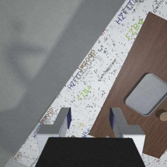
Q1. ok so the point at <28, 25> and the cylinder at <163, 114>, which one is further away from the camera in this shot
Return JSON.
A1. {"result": "point at <28, 25>"}

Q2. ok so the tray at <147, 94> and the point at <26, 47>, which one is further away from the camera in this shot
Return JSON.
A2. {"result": "point at <26, 47>"}

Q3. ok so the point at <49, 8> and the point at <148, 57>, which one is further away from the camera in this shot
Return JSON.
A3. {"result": "point at <49, 8>"}

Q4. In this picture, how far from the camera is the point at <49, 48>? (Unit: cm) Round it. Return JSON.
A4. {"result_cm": 112}

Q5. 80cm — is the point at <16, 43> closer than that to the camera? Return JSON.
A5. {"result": false}

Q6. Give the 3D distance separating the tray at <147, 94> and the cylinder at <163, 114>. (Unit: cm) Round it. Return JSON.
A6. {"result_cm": 10}

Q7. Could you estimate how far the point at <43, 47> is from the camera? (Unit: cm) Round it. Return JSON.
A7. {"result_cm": 113}

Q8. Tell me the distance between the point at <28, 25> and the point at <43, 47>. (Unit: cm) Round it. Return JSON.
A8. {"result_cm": 24}

